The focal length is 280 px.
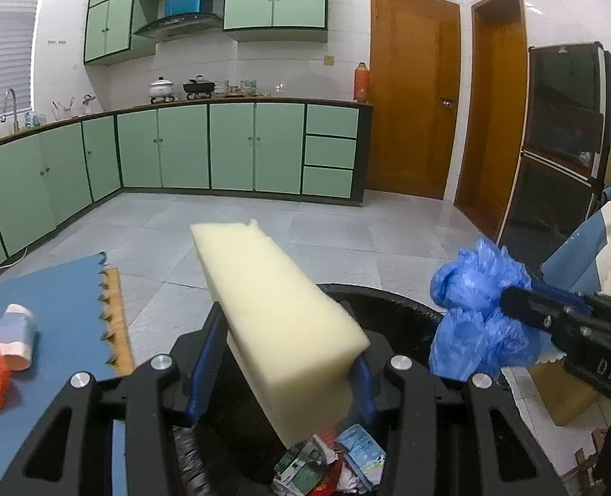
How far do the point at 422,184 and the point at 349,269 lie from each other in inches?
67.95

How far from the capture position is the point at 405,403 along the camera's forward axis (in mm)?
58

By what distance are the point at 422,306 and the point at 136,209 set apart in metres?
2.152

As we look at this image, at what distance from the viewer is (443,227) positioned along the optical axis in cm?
197.9

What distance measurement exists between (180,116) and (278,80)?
3.097 feet

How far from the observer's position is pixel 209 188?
2190 millimetres

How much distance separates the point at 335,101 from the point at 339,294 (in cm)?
183.6

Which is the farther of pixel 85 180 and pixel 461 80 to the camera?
pixel 461 80

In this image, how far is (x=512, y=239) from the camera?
3.656 feet

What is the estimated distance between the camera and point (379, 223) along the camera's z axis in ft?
6.358

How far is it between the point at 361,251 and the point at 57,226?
208.7cm

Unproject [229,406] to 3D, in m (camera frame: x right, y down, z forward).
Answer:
(-0.071, 0.154, 0.238)

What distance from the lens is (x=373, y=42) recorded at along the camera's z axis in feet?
6.629

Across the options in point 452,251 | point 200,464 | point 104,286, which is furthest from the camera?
point 452,251

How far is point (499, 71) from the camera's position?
1.661 metres

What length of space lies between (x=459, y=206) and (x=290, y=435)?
2858mm

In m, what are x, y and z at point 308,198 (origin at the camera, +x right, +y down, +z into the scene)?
(0.022, -0.383, 2.171)

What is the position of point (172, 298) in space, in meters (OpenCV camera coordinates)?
(-0.550, 0.215, 1.078)

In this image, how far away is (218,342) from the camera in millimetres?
87

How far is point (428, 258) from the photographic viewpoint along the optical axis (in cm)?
154.0

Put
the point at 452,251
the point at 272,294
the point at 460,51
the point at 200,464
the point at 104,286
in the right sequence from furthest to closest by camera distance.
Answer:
the point at 460,51
the point at 452,251
the point at 104,286
the point at 200,464
the point at 272,294

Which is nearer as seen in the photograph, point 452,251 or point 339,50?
point 452,251

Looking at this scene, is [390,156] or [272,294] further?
[390,156]
